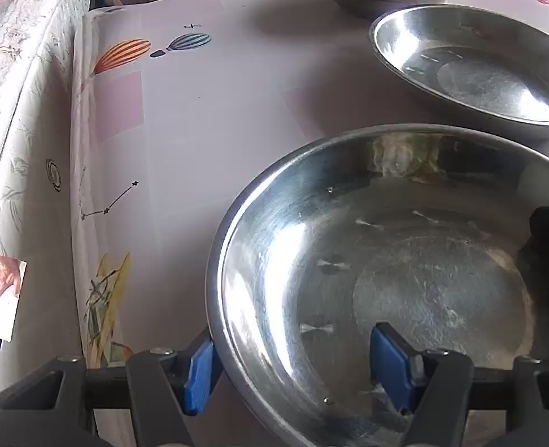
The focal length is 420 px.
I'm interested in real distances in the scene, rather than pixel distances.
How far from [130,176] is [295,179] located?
13.2cm

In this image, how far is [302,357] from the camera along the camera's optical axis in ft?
0.514

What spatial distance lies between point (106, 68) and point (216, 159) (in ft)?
0.688

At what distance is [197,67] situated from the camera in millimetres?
354

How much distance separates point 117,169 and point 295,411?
209 millimetres

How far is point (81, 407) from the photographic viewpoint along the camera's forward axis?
0.072 m

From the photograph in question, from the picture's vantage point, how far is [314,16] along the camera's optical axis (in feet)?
1.332

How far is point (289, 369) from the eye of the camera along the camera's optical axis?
14.9cm

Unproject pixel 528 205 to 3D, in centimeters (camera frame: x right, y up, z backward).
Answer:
(12.6, 0.9, -18.3)

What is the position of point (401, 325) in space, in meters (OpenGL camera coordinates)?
(0.052, -0.042, -0.165)

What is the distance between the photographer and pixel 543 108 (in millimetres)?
277

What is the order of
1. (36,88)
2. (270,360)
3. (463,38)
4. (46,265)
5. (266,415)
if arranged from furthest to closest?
(36,88), (46,265), (463,38), (270,360), (266,415)

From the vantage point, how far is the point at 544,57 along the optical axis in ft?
0.991

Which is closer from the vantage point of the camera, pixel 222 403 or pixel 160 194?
pixel 222 403

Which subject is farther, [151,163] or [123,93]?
[123,93]

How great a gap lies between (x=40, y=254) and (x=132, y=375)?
0.351 metres

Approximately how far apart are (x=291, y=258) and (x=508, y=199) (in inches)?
4.49

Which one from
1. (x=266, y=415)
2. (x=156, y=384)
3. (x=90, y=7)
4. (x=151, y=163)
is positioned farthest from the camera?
(x=90, y=7)

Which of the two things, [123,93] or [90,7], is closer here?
[123,93]

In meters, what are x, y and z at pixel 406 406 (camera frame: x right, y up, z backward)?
(0.032, -0.045, -0.093)

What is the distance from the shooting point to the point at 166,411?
0.239 feet

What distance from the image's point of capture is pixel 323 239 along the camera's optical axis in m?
0.188

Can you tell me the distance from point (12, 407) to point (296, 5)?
46.6 centimetres
